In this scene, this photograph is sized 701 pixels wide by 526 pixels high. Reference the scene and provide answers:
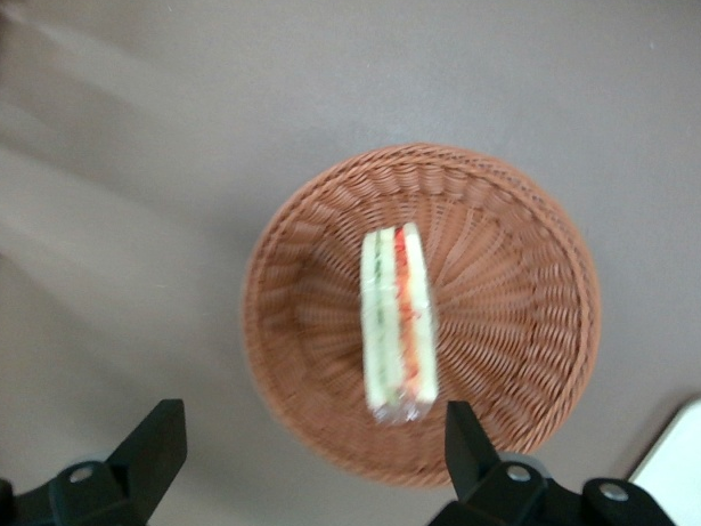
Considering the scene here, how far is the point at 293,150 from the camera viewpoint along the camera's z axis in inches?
15.69

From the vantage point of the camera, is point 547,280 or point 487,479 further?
point 547,280

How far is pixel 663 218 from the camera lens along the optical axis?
381mm

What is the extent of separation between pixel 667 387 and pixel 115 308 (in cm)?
53.3

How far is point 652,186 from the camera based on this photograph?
1.238 feet

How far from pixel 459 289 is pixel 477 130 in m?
0.139

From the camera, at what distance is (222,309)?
43.0 centimetres

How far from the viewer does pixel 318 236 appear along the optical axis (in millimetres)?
395

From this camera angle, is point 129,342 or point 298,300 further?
point 129,342

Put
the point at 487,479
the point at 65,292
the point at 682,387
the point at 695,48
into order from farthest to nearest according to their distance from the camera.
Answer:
the point at 65,292 → the point at 682,387 → the point at 695,48 → the point at 487,479

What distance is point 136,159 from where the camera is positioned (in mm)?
413

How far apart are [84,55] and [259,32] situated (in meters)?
0.163

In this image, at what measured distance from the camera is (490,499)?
0.308 feet

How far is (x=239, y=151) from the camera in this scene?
403mm

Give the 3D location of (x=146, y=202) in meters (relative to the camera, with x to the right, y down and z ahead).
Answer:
(-0.194, -0.057, 0.419)

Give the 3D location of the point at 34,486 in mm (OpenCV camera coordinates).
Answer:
(-346, 245, 483)

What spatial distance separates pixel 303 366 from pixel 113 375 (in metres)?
0.205

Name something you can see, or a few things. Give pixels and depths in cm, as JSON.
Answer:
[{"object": "basket", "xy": [519, 328], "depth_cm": 39.4}, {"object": "tray", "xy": [685, 470], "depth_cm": 41.4}, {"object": "desk", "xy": [189, 122], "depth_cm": 40.3}, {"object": "sandwich", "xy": [396, 323], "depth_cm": 31.8}]
